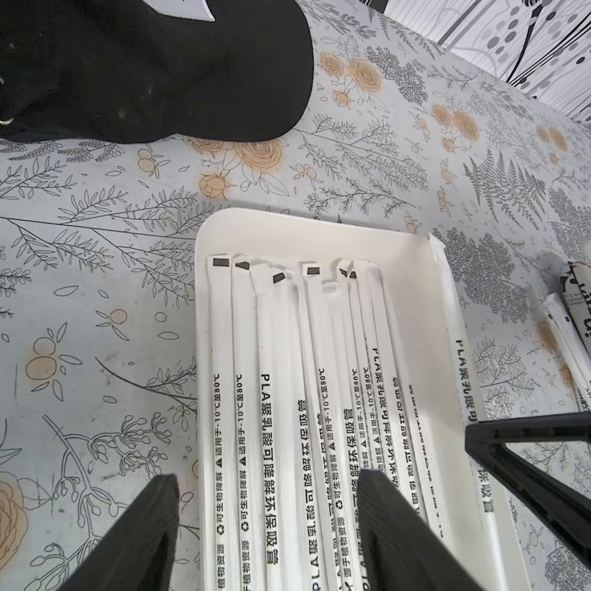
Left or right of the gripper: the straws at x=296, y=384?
right
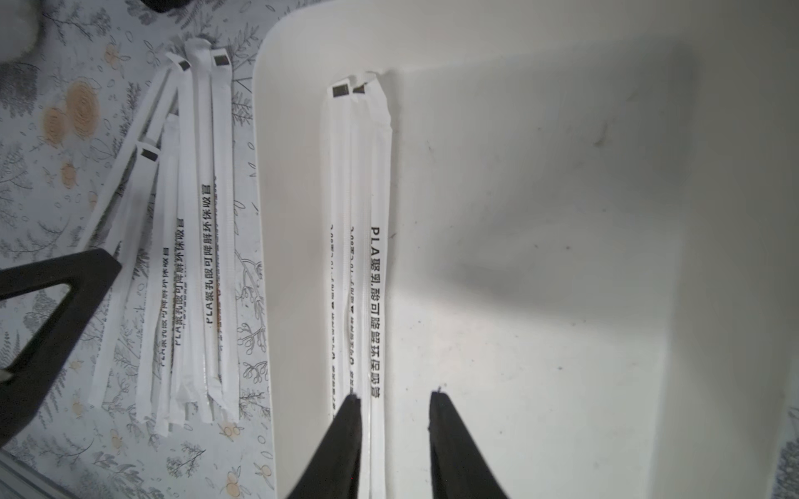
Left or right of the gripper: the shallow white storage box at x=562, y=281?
right
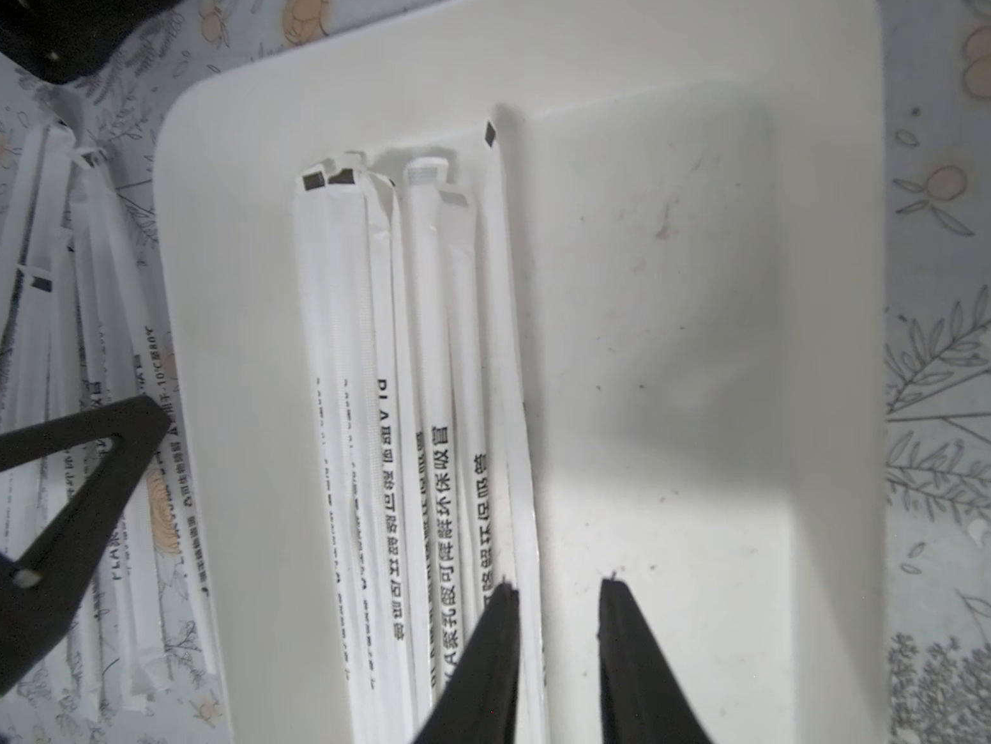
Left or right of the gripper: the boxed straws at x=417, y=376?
left
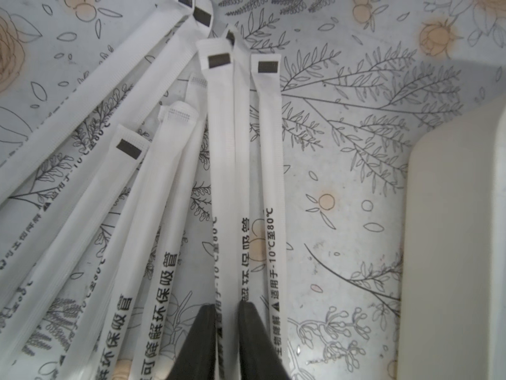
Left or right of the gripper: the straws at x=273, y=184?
right
